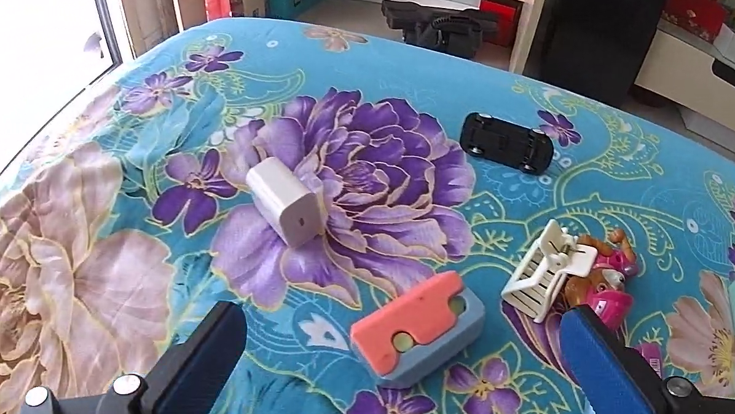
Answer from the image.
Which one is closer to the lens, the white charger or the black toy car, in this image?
The white charger.
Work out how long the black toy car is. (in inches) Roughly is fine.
3 inches.
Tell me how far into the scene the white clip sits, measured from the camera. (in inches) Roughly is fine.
8 inches.
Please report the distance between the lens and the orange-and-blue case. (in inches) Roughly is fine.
7 inches.
